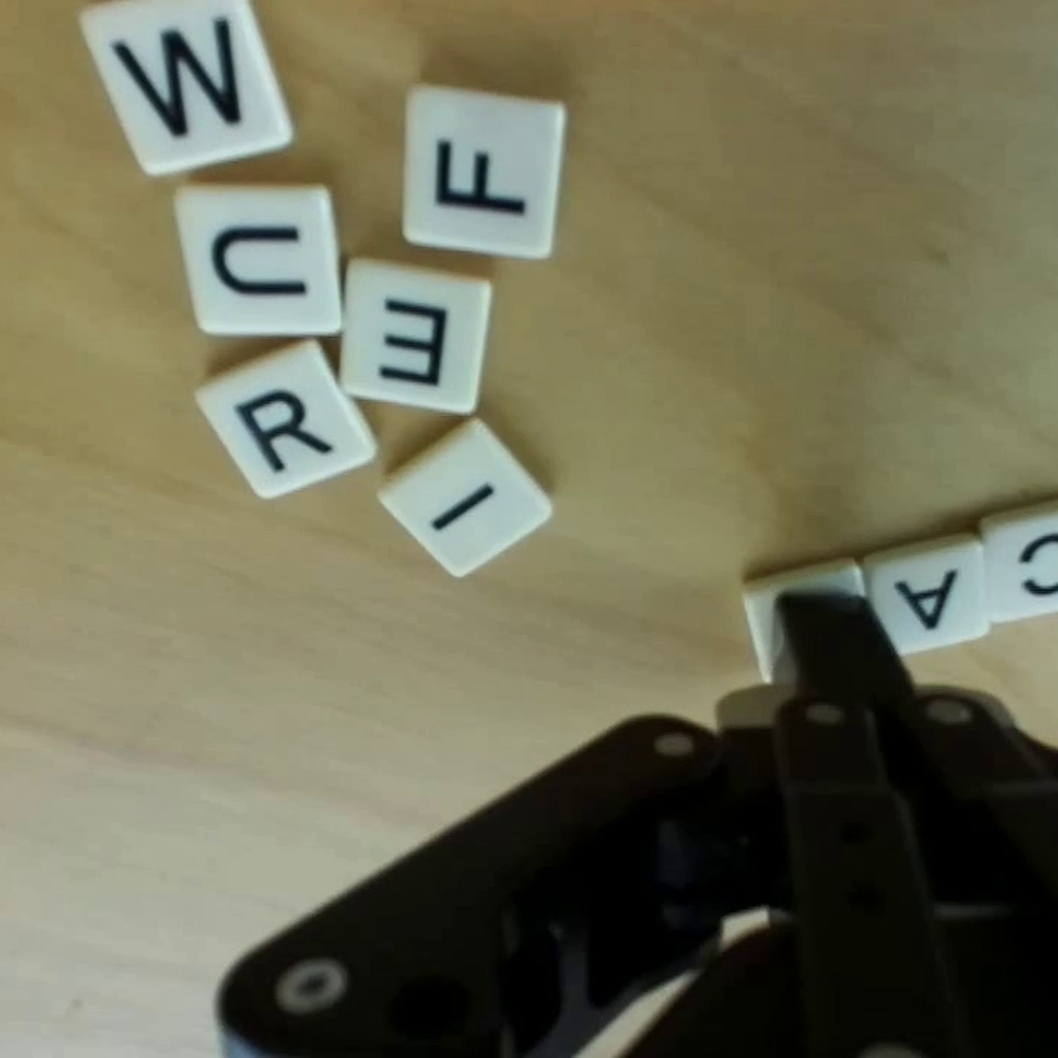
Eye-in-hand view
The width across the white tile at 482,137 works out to 0.019 m.
